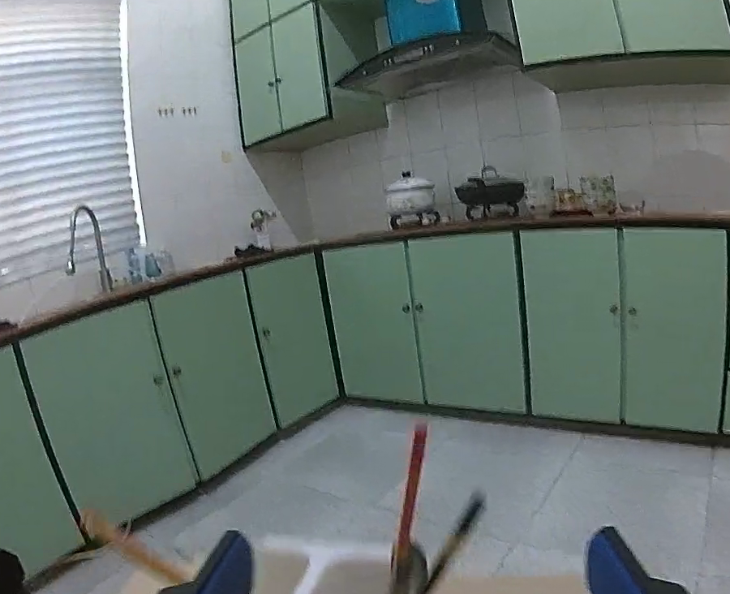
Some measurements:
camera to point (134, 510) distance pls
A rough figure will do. 1.5 m.
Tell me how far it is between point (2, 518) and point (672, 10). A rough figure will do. 2.7 m.
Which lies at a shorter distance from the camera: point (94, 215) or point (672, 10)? Point (672, 10).
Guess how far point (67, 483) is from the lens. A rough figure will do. 1.3 m.
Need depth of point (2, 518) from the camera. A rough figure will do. 1.1 m.
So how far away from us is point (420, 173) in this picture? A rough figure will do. 2.5 m.
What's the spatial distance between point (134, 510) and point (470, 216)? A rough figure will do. 1.8 m.
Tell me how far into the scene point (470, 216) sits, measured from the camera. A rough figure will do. 2.1 m.
